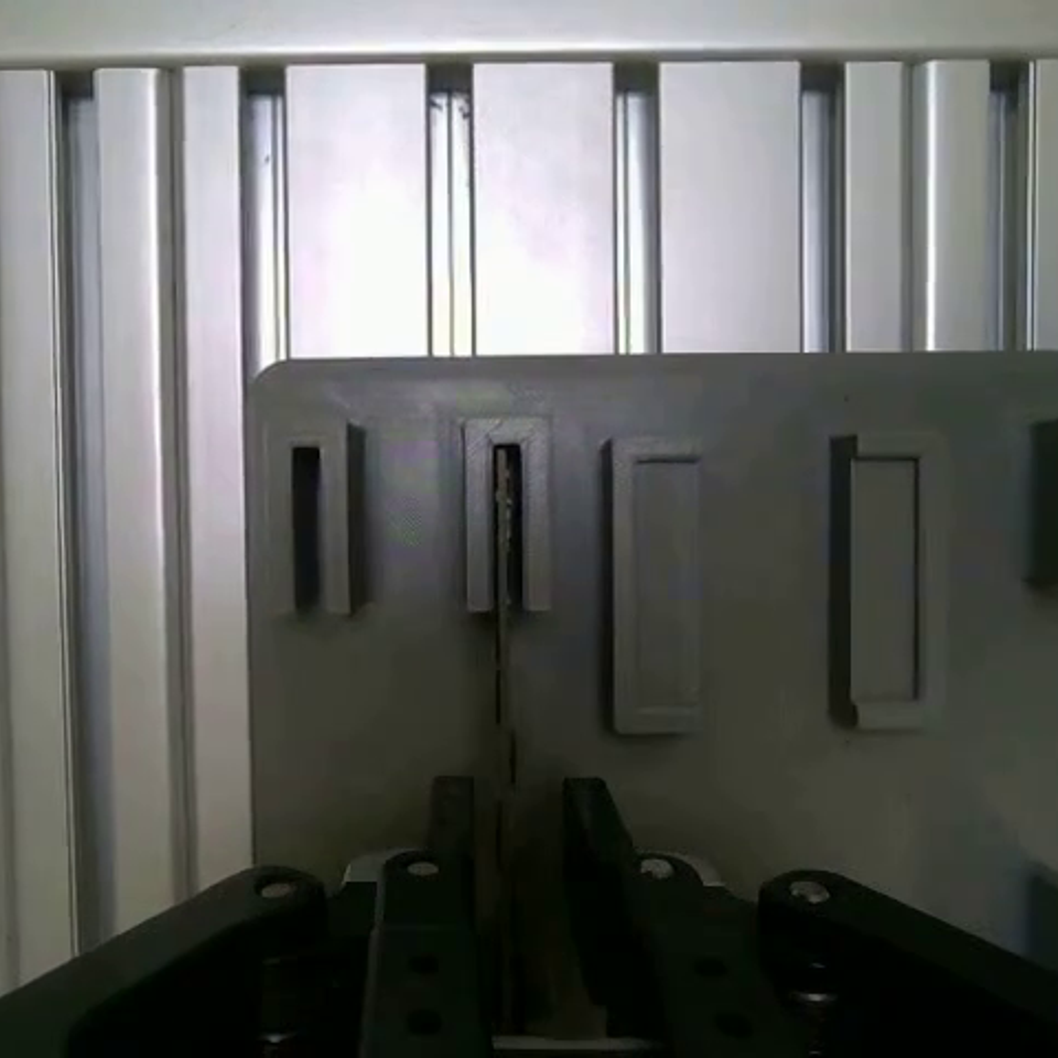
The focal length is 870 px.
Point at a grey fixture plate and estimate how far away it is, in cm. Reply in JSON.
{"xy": [929, 794], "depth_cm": 17.8}
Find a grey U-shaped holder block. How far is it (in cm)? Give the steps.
Pixel: (889, 490)
Endpoints: (889, 435), (889, 730)
Size in the image = 730 − 435 = 295 px
Real size ≈ 5.8 cm
Distance = focal length × real size ÷ size in the image = 870 × 5.8 ÷ 295 = 17.1 cm
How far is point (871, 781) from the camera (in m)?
0.18
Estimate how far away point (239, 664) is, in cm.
18.5
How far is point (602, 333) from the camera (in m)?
0.18
